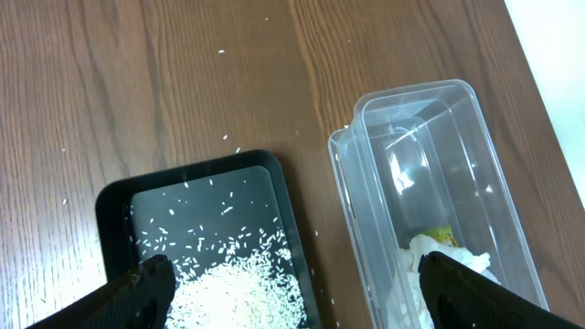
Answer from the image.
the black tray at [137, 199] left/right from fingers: 17 cm left
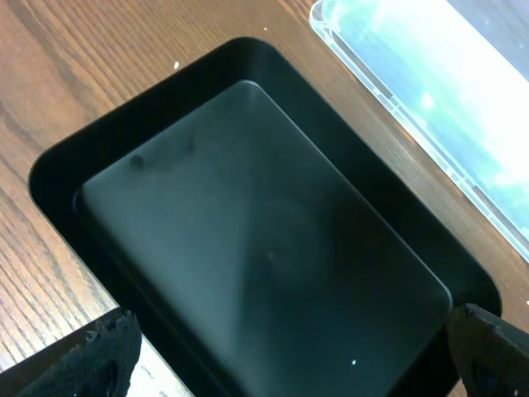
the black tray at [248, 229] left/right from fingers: 3 cm left
